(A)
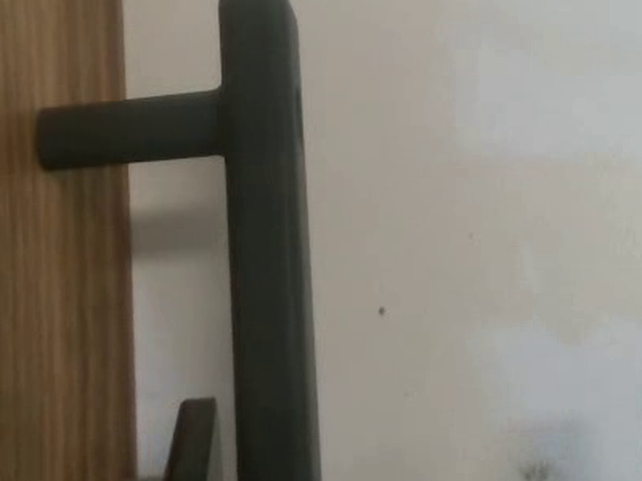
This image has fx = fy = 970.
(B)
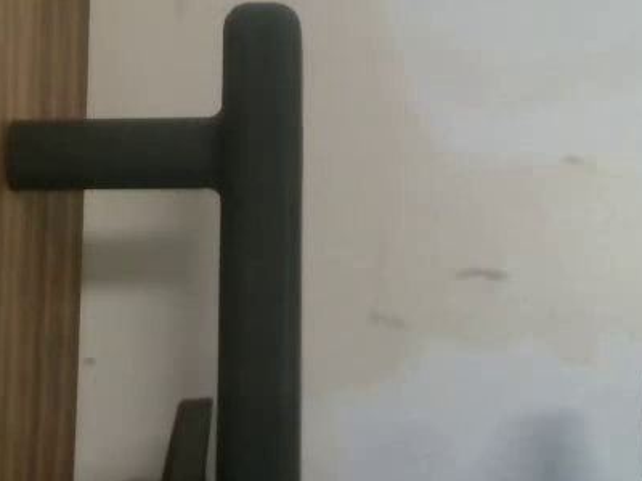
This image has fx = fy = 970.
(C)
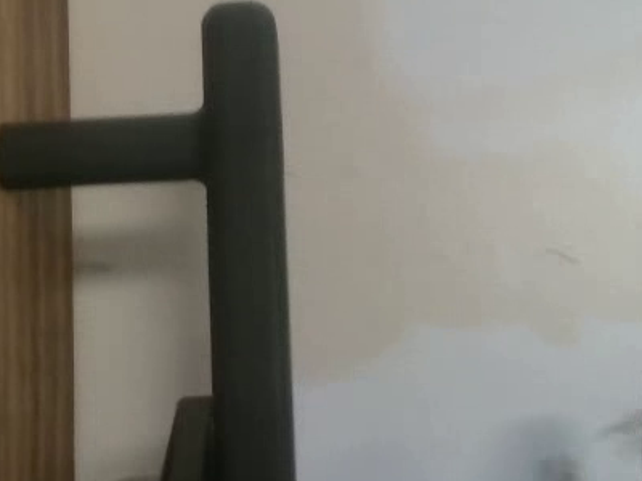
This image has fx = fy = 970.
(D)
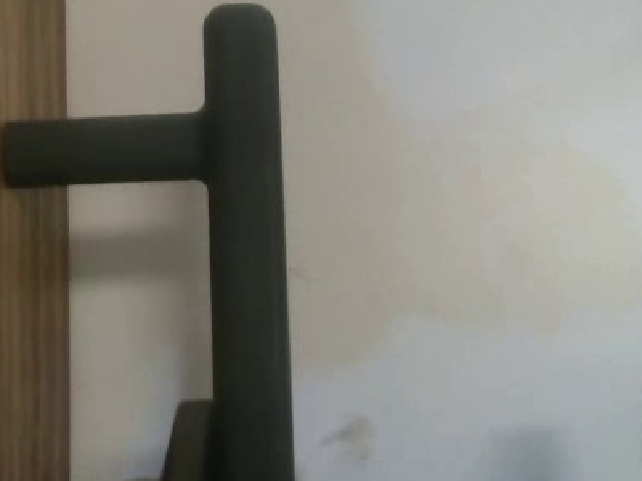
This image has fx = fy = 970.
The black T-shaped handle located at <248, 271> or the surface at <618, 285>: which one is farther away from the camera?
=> surface at <618, 285>
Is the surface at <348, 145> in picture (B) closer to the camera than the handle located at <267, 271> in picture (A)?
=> no
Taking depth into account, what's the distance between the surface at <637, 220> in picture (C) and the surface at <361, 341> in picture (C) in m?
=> 0.074
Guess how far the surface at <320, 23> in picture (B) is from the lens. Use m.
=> 0.251
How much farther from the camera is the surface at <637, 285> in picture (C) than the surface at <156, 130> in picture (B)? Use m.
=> 0.081
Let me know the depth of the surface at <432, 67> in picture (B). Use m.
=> 0.248
